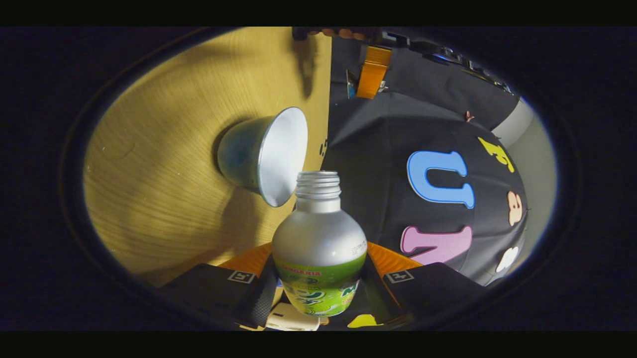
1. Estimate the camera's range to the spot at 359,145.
23.1 inches
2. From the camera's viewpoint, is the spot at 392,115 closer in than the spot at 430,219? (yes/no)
no
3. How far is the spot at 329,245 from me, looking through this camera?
3.2 inches
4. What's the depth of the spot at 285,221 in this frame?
3.9 inches
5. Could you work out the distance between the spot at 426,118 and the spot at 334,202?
25.4 inches
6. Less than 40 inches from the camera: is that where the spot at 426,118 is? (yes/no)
yes
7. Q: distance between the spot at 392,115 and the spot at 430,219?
18.2 inches
